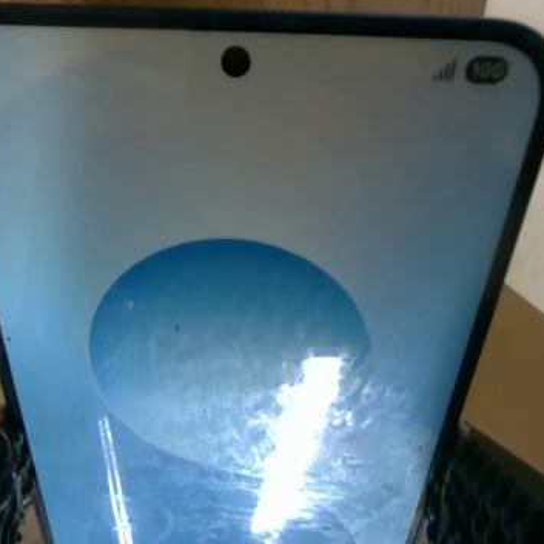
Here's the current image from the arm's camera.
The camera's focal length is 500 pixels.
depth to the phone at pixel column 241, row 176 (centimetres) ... 6.5
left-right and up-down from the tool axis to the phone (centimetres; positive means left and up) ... [-0.2, 5.4]
